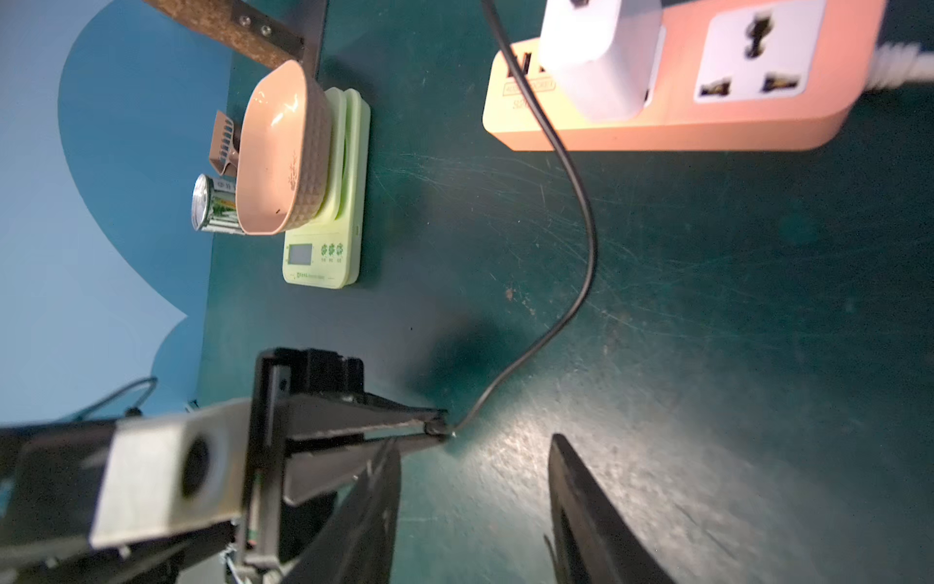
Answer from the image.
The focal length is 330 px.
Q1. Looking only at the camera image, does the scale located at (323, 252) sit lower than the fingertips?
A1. no

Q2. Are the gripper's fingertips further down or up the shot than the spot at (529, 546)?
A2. up

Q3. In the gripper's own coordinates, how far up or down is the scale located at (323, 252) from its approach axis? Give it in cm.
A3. down by 4.3 centimeters

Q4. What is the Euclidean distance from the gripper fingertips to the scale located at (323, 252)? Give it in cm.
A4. 29.2 centimeters

